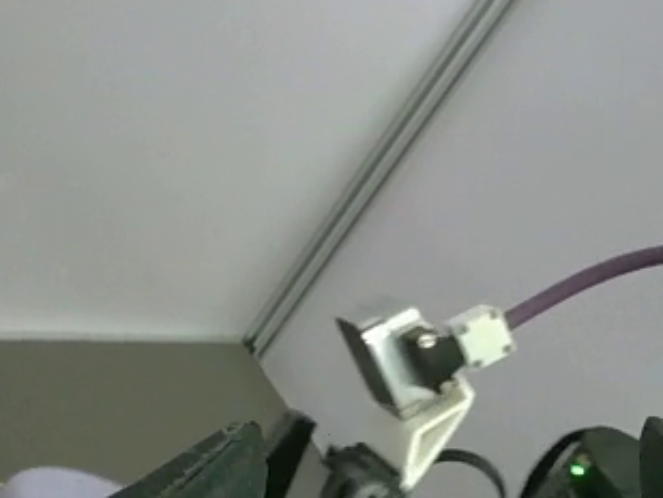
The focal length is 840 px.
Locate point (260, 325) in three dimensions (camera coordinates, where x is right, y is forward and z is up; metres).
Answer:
(-0.096, 1.184, -0.108)

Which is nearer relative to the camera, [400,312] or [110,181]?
[400,312]

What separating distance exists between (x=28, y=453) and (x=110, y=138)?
12.04 inches

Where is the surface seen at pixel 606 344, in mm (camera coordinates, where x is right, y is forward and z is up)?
(290, 855, -100)

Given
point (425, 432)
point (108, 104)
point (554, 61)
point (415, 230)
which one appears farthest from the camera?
point (415, 230)

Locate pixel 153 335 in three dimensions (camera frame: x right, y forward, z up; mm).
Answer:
(-215, 1057, -109)

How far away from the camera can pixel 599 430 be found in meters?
0.305

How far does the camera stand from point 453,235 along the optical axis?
100.7 centimetres

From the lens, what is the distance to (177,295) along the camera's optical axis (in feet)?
3.441

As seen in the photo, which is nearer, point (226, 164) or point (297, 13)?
point (297, 13)

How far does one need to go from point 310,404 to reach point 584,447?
34.02 inches

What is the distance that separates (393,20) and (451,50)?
0.329 feet

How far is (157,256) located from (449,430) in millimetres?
723

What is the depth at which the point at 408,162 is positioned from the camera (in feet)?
3.495

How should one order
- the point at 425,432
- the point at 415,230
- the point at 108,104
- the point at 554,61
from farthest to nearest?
the point at 415,230 > the point at 554,61 > the point at 108,104 > the point at 425,432

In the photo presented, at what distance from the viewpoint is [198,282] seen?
1058 millimetres

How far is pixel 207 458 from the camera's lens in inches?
4.83

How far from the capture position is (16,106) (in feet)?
2.550

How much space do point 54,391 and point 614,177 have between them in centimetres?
62.1

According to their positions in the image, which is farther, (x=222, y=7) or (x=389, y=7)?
(x=389, y=7)

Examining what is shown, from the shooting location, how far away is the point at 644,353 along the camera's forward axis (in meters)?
0.825

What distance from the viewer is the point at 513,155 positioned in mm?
960

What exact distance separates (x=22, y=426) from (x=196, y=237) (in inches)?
11.51
